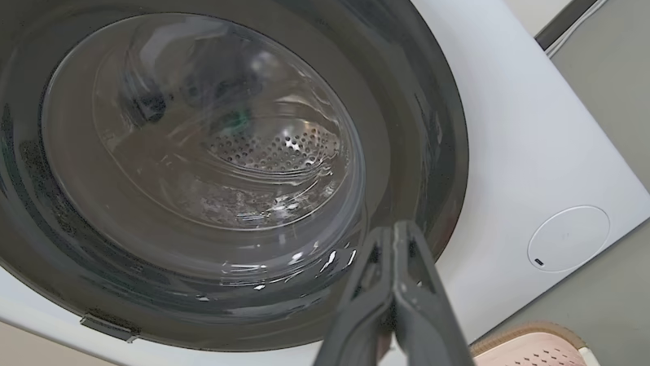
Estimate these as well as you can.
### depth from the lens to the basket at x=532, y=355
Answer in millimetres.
Maybe 391 mm.

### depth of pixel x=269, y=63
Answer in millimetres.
Maybe 377 mm.

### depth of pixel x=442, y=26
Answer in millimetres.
Maybe 319 mm.

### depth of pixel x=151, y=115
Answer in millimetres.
Maybe 415 mm.

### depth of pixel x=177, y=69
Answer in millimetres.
Maybe 383 mm.

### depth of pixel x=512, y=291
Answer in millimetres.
Maybe 507 mm.

